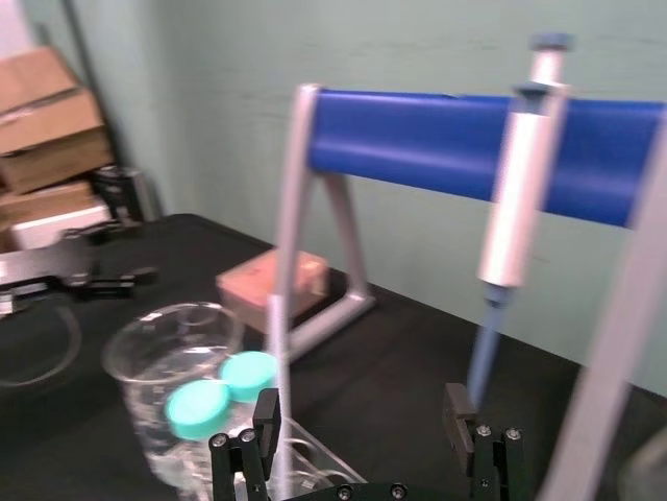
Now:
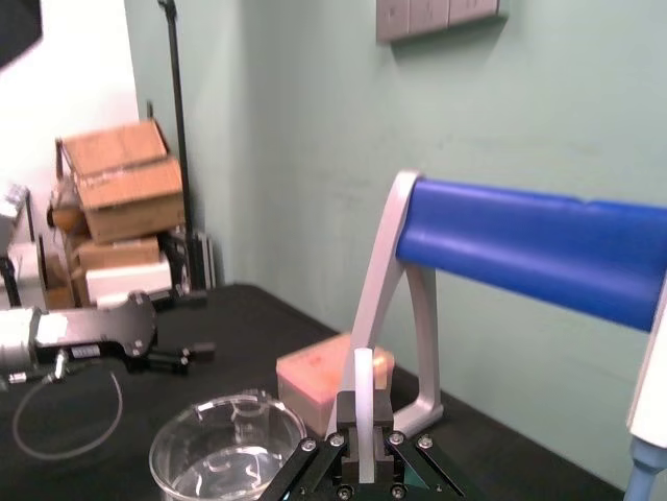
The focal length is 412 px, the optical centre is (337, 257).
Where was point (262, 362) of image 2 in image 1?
[205, 280]
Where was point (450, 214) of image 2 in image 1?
[348, 121]
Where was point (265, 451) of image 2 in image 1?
[212, 347]
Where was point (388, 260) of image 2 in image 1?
[299, 170]
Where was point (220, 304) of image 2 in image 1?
[159, 233]
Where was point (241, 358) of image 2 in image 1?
[188, 282]
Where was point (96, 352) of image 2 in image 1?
[40, 288]
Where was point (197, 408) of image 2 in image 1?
[145, 318]
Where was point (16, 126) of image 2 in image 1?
out of view
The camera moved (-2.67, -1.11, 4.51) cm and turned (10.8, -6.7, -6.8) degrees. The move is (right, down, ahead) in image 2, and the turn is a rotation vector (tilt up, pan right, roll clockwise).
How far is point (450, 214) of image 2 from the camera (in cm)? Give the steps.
Same point in image 1: (348, 121)
Lens distortion: small
With the camera's turn undone = (348, 121) rotated by (-10.8, 6.7, 6.8) degrees = (406, 207)
Shift in x = 406 - 450 = -44 px
Pixels from centre = 406 - 337 = 69 px
Depth = (focal length × move right - pixels from centre × move ahead) / shift = (412 × (-2.67) - 69 × 4.51) / (-44) = (-1100.04 - 311.19) / (-44) = -1411.23 / (-44) = 32.1 cm
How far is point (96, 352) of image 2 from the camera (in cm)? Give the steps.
Same point in image 1: (40, 288)
Lens distortion: small
With the camera's turn undone = (40, 288) rotated by (-10.8, 6.7, 6.8) degrees = (96, 331)
Shift in y = 331 - 352 = -21 px
Pixels from centre = 331 - 257 = 74 px
Depth = (focal length × move down - pixels from centre × move ahead) / shift = (412 × (-1.11) - 74 × 4.51) / (-21) = (-457.32 - 333.74) / (-21) = -791.06 / (-21) = 37.7 cm
